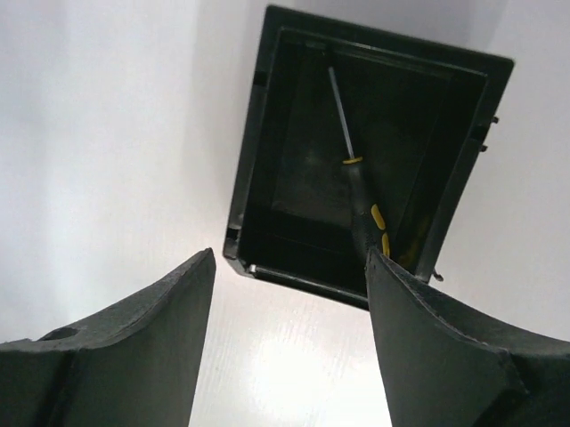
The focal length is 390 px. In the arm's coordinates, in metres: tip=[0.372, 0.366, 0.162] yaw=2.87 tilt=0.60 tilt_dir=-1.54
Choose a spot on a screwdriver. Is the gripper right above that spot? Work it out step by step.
Screwdriver: at (362, 197)
Where the gripper would land: (329, 176)
Offset right in the image ≈ 0.025 m
Offset up in the image ≈ -0.012 m
Image right, in the arm's axes = (cos(yaw), sin(yaw)) = (cos(2.87), sin(2.87)) = (-0.963, 0.268)
Image up, in the arm's axes = (-sin(yaw), cos(yaw)) = (-0.268, -0.963)
Move = offset right × image right + offset up × image up = 0.025 × (-0.963, 0.268) + (-0.012) × (-0.268, -0.963) = (-0.021, 0.018) m
New position = tip + move = (0.372, 0.366) + (-0.021, 0.018) = (0.351, 0.384) m
Distance to move = √((-0.021)² + 0.018²) = 0.028 m
Lined up (within 0.02 m)? 0.028 ≥ 0.02, so no
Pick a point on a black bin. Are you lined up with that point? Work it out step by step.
Black bin: at (254, 170)
Where the gripper would land: (329, 176)
Offset right in the image ≈ -0.034 m
Offset up in the image ≈ 0.019 m
Image right, in the arm's axes = (cos(yaw), sin(yaw)) = (cos(2.87), sin(2.87)) = (-0.963, 0.268)
Image up, in the arm's axes = (-sin(yaw), cos(yaw)) = (-0.268, -0.963)
Move = offset right × image right + offset up × image up = -0.034 × (-0.963, 0.268) + 0.019 × (-0.268, -0.963) = (0.028, -0.027) m
New position = tip + move = (0.372, 0.366) + (0.028, -0.027) = (0.400, 0.339) m
Distance to move = √(0.028² + (-0.027)²) = 0.039 m
Lined up (within 0.02 m)? 0.039 ≥ 0.02, so no
